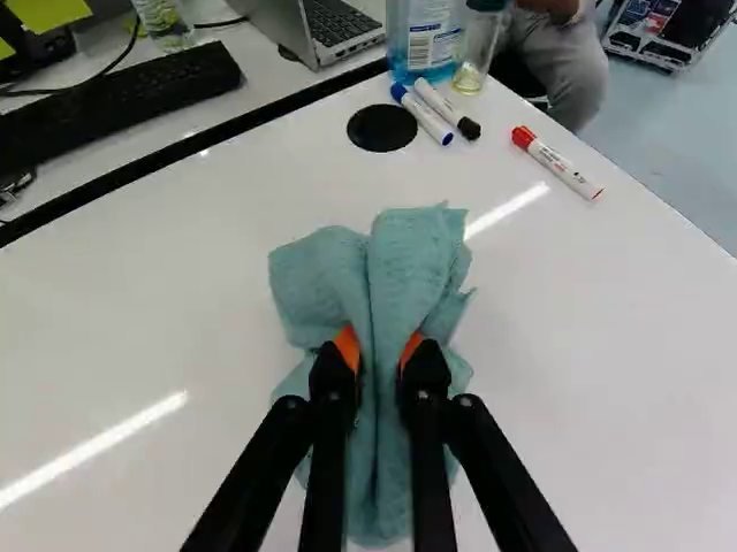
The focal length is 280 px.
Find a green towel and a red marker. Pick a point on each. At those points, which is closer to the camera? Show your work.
Green towel: pixel (389, 282), depth ≈ 13.0 cm
Red marker: pixel (548, 158), depth ≈ 31.1 cm
Compare the depths: 13.0 < 31.1
Answer: green towel
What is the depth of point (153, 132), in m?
0.353
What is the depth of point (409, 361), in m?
0.119
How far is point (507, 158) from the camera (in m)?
0.327
